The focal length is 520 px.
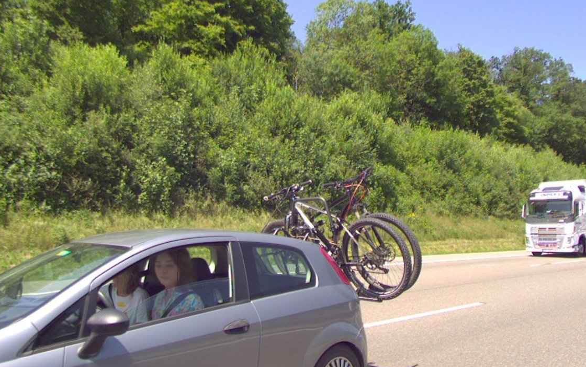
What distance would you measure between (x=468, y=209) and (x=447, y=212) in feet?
10.8

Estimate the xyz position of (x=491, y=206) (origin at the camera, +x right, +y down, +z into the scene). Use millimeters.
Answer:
(17092, 1987, 46485)

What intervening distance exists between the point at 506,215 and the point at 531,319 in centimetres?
4173

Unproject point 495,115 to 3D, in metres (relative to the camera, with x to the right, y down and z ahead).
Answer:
(28.04, -8.96, 75.58)

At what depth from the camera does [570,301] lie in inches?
421

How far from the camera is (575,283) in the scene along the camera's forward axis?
553 inches

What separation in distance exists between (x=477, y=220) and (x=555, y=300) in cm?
3355

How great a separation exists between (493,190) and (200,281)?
46.6m

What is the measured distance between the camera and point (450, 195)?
42234mm

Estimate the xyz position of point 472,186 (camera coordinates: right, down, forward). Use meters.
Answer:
(15.43, 0.37, 46.29)

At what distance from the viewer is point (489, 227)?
4182cm

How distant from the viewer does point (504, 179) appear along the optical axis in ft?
167

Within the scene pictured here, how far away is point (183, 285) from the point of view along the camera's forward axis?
4218 millimetres

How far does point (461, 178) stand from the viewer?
4609 cm

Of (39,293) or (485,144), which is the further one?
(485,144)

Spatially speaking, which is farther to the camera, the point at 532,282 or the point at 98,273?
the point at 532,282

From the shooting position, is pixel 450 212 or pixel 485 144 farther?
pixel 485 144

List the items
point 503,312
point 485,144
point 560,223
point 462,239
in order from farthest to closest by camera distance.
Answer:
point 485,144 > point 462,239 > point 560,223 > point 503,312

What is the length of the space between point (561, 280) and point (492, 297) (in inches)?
194

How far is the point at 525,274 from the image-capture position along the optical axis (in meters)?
16.7

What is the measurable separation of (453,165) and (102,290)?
1775 inches

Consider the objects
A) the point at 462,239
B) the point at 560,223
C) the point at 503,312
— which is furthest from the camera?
the point at 462,239

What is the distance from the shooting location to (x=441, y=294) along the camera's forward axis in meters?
11.5
